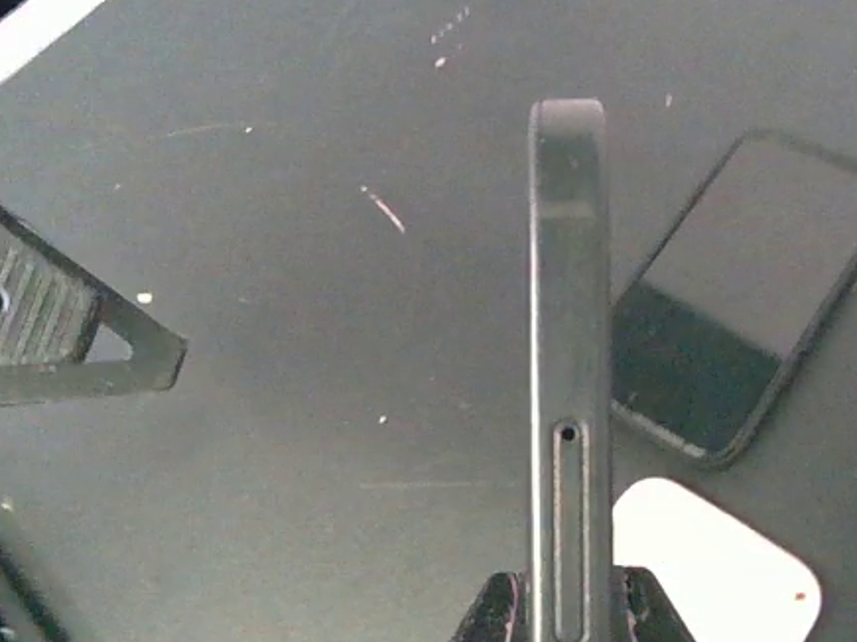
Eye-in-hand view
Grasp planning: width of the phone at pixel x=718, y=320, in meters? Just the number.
0.073

